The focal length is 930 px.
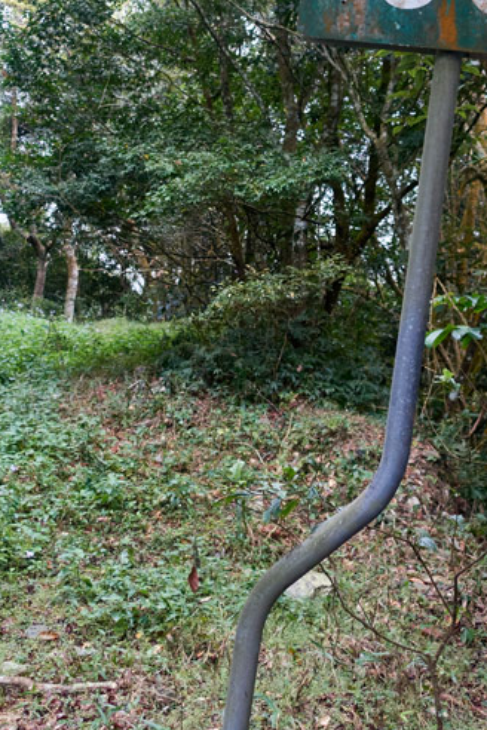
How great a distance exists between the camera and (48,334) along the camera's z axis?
9.72 m

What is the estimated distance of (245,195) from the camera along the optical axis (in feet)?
23.1

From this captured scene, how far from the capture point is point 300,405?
21.7 feet

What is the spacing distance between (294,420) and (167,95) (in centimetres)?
366

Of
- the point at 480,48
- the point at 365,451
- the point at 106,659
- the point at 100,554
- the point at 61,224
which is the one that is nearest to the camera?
the point at 480,48

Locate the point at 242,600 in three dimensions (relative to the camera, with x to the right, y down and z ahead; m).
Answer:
(0.00, 0.94, 4.00)

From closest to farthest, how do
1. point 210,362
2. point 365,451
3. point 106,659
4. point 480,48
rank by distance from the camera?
point 480,48, point 106,659, point 365,451, point 210,362

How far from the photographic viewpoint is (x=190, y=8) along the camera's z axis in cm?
791

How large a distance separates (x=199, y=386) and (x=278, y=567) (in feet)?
17.4

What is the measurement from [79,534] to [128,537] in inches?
9.2

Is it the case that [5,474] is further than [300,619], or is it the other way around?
[5,474]

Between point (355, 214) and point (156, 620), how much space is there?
473cm

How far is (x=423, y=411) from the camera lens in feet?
19.9

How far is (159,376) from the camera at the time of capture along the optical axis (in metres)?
7.40

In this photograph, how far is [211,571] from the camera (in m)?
4.32

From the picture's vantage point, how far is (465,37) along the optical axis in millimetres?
1482

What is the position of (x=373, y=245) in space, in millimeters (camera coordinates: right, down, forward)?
(1082, -997, 7640)

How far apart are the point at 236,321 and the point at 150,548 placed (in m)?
3.01

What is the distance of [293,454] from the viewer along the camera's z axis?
19.0ft

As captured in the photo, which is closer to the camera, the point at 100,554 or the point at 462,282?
the point at 100,554

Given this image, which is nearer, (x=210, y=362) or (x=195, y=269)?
(x=210, y=362)

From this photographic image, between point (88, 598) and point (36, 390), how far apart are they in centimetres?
325

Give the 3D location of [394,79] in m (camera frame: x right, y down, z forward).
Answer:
(1.06, -2.00, 6.27)
